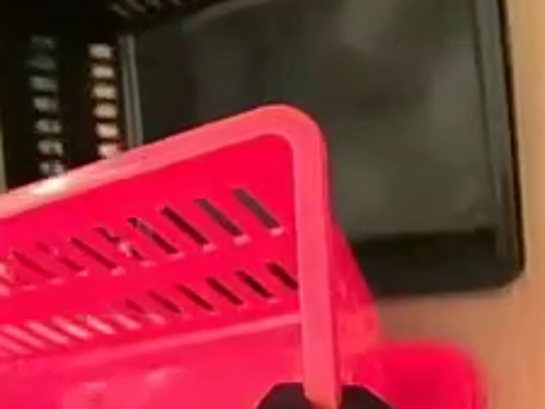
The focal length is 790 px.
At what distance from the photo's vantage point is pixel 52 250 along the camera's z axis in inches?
6.07

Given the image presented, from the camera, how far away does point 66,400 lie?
0.194 m

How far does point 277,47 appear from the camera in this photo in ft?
0.858

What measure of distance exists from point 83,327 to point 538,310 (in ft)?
0.397

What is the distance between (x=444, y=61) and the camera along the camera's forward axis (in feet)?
0.769

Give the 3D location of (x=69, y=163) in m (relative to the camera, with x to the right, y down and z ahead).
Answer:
(-0.068, -0.013, 0.263)

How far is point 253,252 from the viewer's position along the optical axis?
15.0cm

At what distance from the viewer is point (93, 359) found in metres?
0.193

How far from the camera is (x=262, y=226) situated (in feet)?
0.465

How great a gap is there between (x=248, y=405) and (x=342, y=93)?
0.380ft

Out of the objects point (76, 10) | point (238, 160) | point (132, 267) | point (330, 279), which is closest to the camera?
point (330, 279)

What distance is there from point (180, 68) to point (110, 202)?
14.7 cm

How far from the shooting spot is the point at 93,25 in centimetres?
27.2

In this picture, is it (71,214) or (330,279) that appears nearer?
(330,279)

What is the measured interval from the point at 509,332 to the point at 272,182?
0.116 meters

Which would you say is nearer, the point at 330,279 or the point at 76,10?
the point at 330,279

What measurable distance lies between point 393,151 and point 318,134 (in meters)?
0.130

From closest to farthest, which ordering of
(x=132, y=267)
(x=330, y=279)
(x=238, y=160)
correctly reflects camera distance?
(x=330, y=279) → (x=238, y=160) → (x=132, y=267)

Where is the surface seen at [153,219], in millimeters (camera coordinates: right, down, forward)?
(-22, 3, 143)

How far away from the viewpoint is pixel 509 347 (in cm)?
21.7

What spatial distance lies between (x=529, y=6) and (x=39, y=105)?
5.92 inches

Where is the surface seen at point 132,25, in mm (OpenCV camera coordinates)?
(-49, -61, 279)
